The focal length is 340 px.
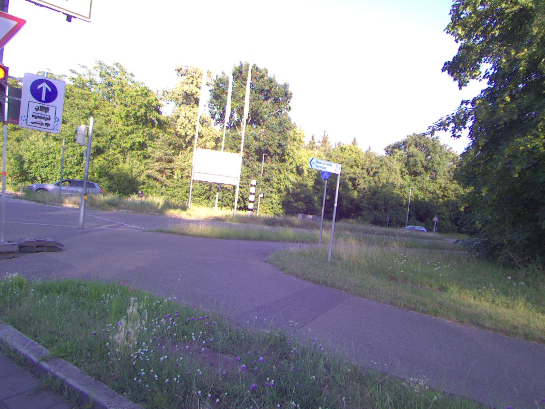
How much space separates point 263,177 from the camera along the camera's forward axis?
47398 millimetres

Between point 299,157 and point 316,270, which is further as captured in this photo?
point 299,157

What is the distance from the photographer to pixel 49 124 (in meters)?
6.02

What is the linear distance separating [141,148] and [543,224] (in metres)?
48.3

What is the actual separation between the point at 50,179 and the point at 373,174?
53.8 meters

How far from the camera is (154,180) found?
152 feet

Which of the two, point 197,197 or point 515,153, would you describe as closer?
point 515,153

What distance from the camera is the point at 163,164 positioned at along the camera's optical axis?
45356 millimetres

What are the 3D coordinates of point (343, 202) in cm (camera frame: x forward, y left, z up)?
(6464, -1370, 41)

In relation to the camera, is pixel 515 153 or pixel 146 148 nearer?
pixel 515 153

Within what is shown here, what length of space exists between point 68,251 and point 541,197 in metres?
11.3

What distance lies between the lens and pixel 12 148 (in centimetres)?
3922

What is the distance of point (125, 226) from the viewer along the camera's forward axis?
13850 mm

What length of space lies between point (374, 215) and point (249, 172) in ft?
92.2

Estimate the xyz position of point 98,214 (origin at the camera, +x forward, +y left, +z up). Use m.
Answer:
(16.53, 8.49, -0.50)

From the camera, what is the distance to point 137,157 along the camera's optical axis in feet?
144

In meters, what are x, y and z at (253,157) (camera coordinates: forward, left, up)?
(47.95, 2.66, 6.40)

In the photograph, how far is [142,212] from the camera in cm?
2000

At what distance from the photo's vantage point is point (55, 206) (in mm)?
18127

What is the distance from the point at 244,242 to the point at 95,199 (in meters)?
11.5

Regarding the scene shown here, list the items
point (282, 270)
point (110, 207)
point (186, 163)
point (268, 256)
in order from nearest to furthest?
point (282, 270) → point (268, 256) → point (110, 207) → point (186, 163)

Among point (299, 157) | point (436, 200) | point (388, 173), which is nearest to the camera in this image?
point (299, 157)

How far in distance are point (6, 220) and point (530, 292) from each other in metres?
14.4
